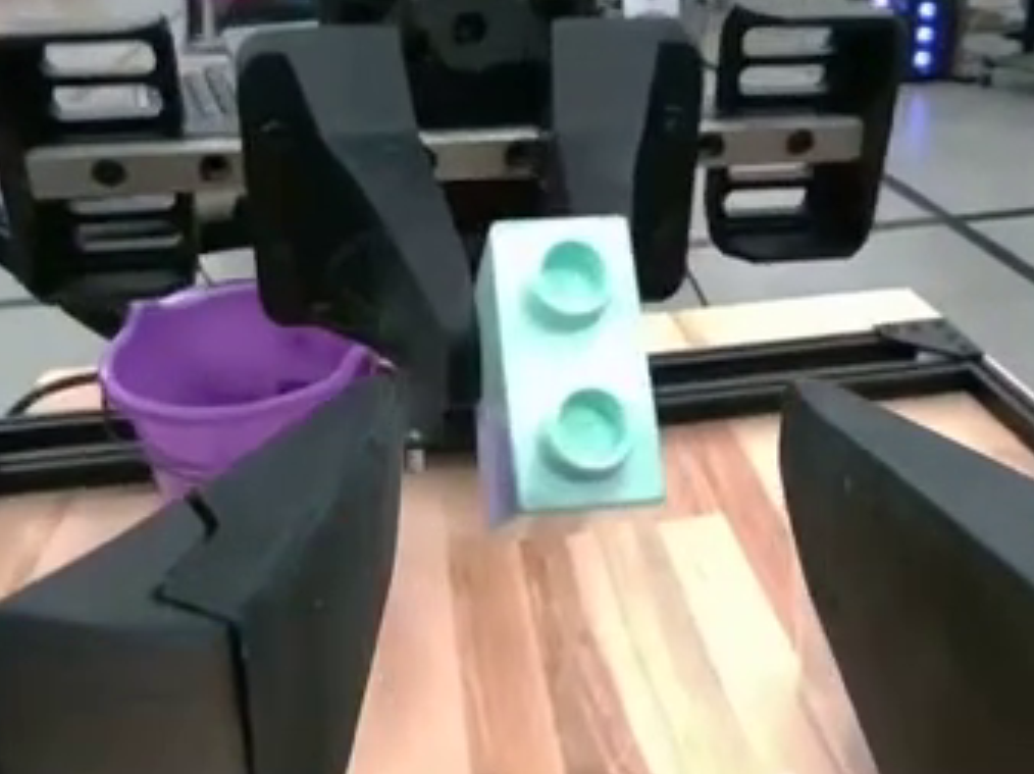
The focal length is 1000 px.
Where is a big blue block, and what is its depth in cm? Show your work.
Location: (573, 457)
Opposite edges: (542, 220), (576, 509)
Size in the image = √((576 - 542)² + (509 - 220)²) = 291 px
Real size ≈ 3.1 cm
Distance from the camera = focal length × real size / size in the image = 1000 × 3.1 / 291 = 10.7 cm
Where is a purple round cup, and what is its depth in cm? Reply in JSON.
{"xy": [218, 377], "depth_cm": 64.0}
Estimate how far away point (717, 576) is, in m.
0.577
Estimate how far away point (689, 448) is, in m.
0.698
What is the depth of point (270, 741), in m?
0.066
